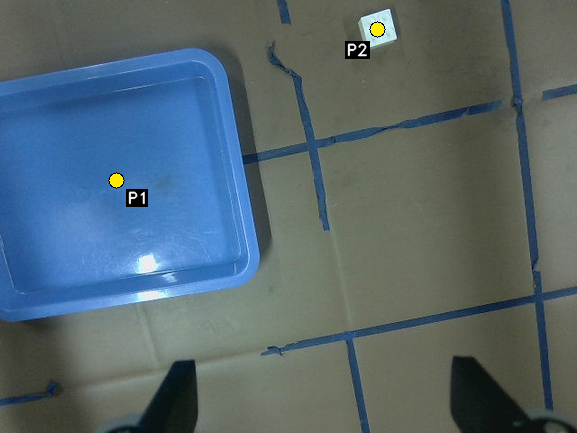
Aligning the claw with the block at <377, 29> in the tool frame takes 78 mm to the right and 222 mm up.
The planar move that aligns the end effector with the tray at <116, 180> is 216 mm to the left and 62 mm up.
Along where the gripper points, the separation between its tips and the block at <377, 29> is 306 mm.
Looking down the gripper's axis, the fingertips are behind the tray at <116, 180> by 338 mm.
